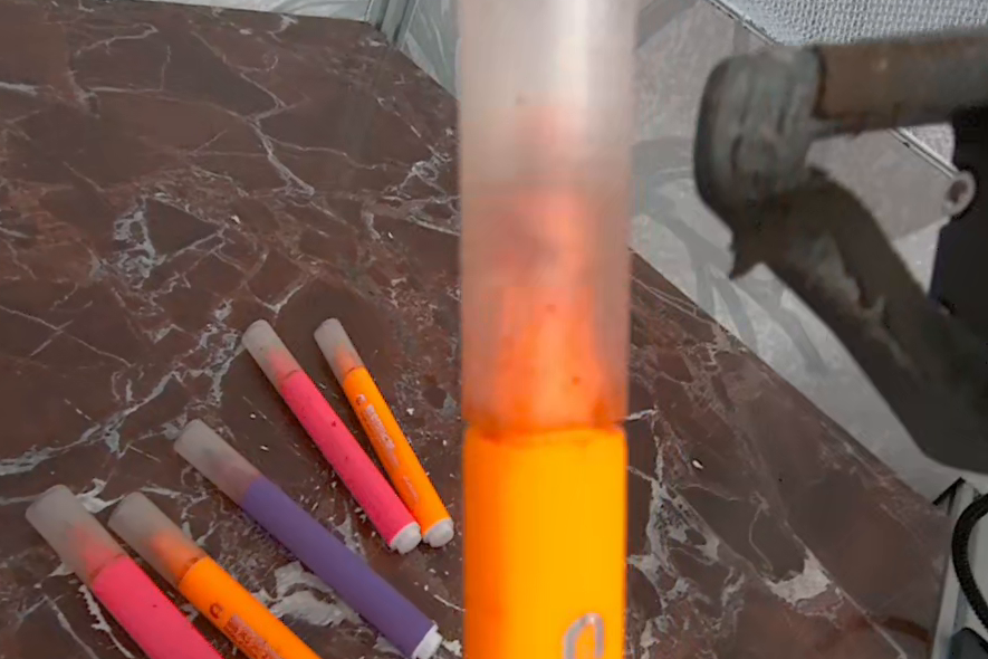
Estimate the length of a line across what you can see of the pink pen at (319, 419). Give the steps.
True size ≈ 13.3 cm
Opposite edges: (252, 325), (412, 548)
Size in the image = √((412 − 252)² + (548 − 325)²) = 274 px
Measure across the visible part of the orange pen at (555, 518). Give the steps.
True size ≈ 1.3 cm
Opposite edges: (471, 518), (624, 518)
Size in the image = 624 − 471 = 153 px
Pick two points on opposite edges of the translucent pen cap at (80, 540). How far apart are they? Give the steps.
True size ≈ 3.4 cm
Opposite edges: (41, 495), (104, 568)
Size in the image = √((104 − 41)² + (568 − 495)²) = 96 px
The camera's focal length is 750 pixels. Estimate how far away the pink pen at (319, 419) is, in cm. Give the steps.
Depth = focal length × true size / size in the image = 750 × 13.3 / 274 = 36.4 cm
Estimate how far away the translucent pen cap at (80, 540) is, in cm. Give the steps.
Depth = focal length × true size / size in the image = 750 × 3.4 / 96 = 26.6 cm
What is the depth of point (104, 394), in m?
0.317
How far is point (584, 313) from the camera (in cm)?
6.2
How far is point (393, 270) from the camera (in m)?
0.480
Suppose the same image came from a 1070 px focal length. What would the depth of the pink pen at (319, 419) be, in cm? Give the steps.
Depth = focal length × true size / size in the image = 1070 × 13.3 / 274 = 51.9 cm
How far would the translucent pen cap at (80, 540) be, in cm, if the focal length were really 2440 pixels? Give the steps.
Depth = focal length × true size / size in the image = 2440 × 3.4 / 96 = 86.4 cm
